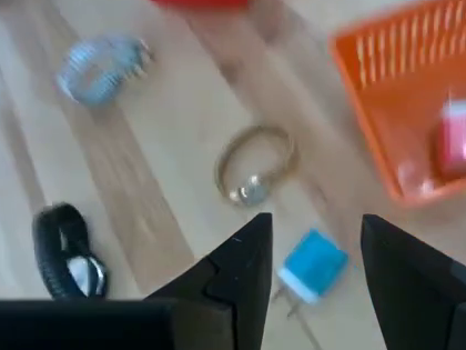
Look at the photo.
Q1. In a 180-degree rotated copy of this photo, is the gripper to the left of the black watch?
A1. yes

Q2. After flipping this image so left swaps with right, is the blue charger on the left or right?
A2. left

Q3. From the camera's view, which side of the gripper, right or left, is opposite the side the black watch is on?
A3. right

